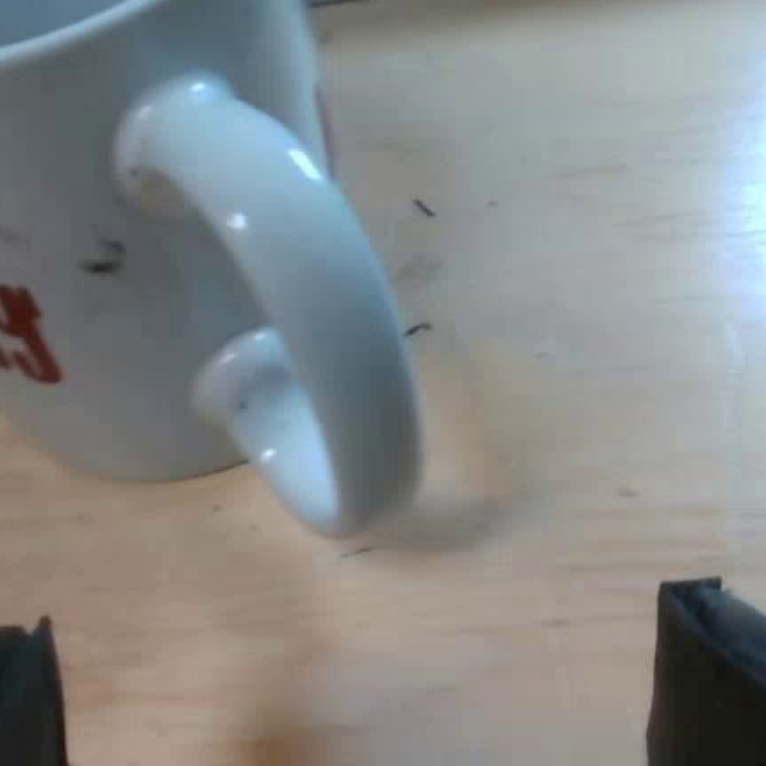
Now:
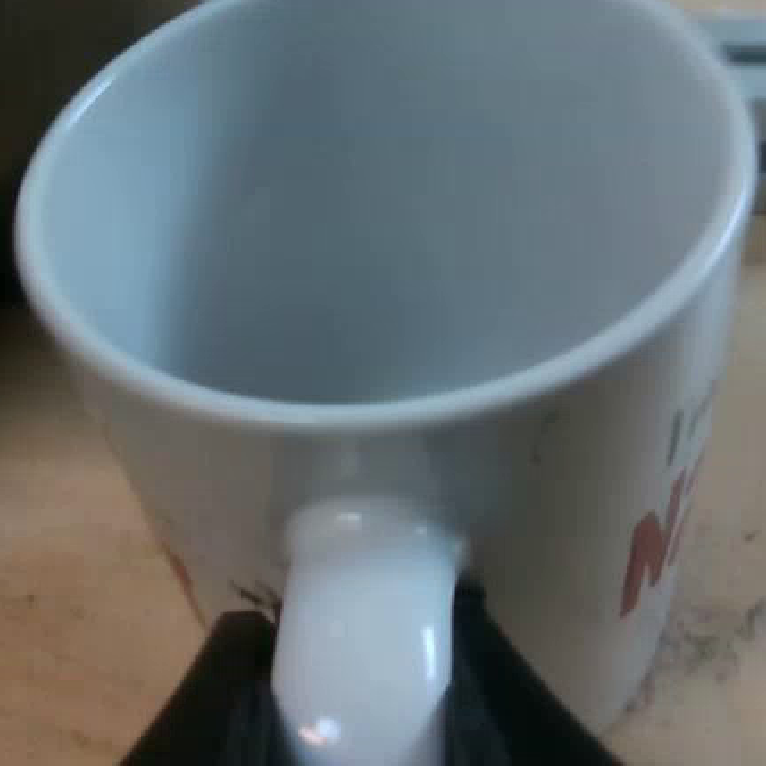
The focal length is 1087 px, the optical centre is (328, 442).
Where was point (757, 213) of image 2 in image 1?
[318, 6]
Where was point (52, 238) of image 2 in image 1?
out of view
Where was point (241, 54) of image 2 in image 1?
out of view
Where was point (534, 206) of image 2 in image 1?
out of view
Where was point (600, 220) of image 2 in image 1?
out of view
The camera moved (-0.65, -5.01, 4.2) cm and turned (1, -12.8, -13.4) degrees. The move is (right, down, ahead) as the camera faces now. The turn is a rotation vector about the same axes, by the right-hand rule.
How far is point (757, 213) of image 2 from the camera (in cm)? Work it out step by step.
Match in image 1: (318, 6)
Lens distortion: small
Without the rotation = (318, 6) rotated by (-1, 12.8, 13.4) degrees = (665, 52)
Disparity in y = 52 - 213 = -161 px
Pixels from centre = 52 - 442 = -390 px
Depth = (focal length * move down - pixels from centre * move ahead) / disparity = (1087 * (-5.01) - (-390) * 4.2) / (-161) = (-5445.87 - (-1638)) / (-161) = -3807.87 / (-161) = 23.7 cm
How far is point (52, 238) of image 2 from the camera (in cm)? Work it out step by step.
Match in image 1: out of view, so can't triangulate
Estimated depth ~ 12.8 cm
